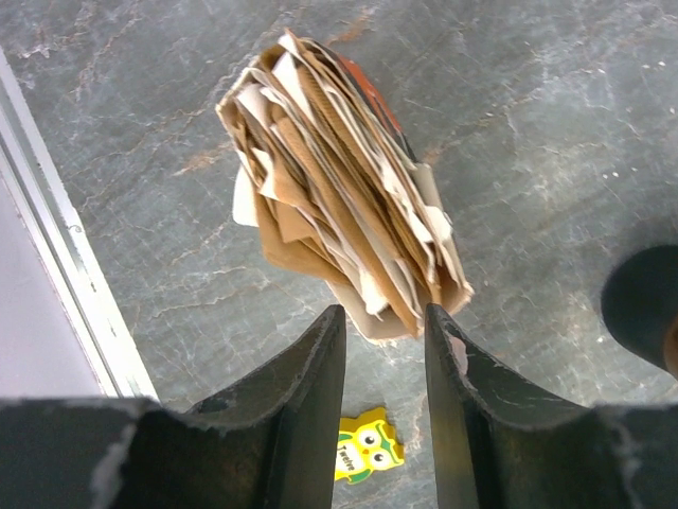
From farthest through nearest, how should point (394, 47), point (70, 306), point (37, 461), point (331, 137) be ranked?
point (70, 306) > point (394, 47) > point (331, 137) > point (37, 461)

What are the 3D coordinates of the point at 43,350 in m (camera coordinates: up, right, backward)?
(-0.081, -0.248, -0.415)

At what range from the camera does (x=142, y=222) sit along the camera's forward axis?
362 millimetres

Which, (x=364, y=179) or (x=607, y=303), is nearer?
(x=364, y=179)

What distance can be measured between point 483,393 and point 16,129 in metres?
0.39

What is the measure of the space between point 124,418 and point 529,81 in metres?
0.33

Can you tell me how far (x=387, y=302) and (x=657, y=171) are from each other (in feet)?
0.80

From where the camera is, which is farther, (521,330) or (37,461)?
(521,330)

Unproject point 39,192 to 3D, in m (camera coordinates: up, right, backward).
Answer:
(0.046, -0.223, -0.368)

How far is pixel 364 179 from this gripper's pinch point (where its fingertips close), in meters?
0.07

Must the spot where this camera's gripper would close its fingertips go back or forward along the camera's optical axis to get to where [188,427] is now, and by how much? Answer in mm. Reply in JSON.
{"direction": "back", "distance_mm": 108}

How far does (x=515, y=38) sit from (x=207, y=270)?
27.9 centimetres

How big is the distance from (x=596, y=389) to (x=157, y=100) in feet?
1.33

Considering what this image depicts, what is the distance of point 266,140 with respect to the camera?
0.18m

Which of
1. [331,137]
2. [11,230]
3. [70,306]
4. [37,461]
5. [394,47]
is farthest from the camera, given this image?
[70,306]

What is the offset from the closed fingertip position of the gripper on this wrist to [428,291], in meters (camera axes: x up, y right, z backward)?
(0.003, 0.026, -0.054)

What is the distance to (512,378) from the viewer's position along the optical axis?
84 millimetres

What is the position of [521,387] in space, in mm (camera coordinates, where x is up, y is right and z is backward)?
(-24, 33, -78)

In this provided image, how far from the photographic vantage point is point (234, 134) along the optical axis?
0.623ft

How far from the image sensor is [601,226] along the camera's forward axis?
12.63 inches

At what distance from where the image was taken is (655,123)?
0.30 metres

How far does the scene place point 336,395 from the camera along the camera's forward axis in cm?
11.5

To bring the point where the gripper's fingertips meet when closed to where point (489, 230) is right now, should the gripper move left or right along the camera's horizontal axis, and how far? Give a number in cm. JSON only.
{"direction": "right", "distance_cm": 9.8}

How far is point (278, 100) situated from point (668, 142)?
28.1 cm

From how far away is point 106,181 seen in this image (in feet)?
1.17

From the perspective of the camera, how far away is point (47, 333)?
422mm

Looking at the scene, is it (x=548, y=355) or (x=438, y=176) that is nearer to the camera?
(x=438, y=176)
